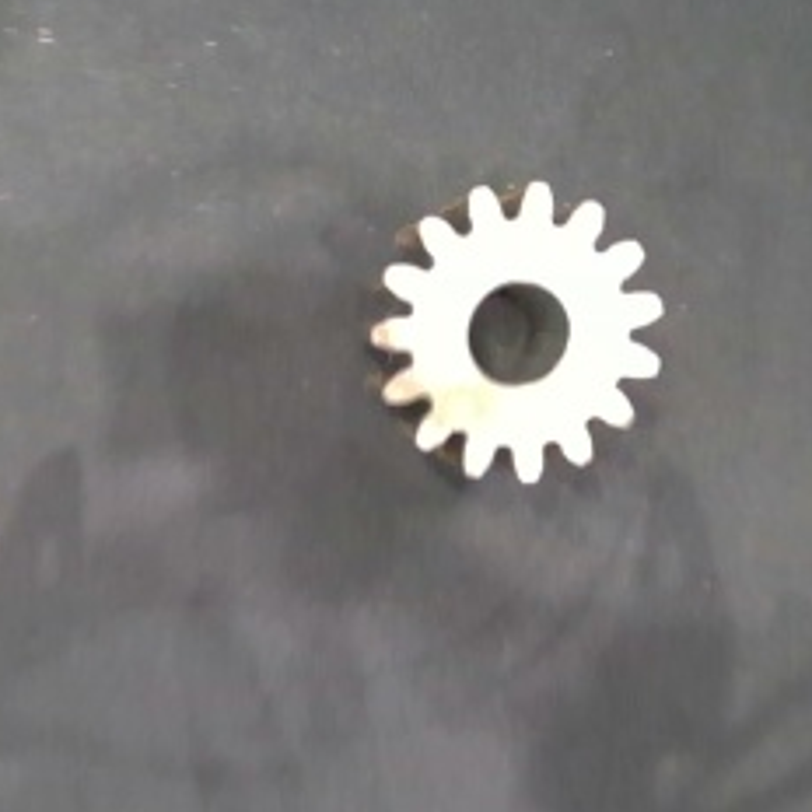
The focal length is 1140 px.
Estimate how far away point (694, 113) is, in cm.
18.8
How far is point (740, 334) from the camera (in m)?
0.20
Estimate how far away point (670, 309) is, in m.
0.19
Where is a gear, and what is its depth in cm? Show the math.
Location: (533, 253)
Edges: (516, 208), (516, 470)
Span in pixels = 470 - 208 = 262 px
Real span ≈ 4.0 cm
Depth = focal length * real span / span in pixels = 1140 * 4.0 / 262 = 17.4 cm
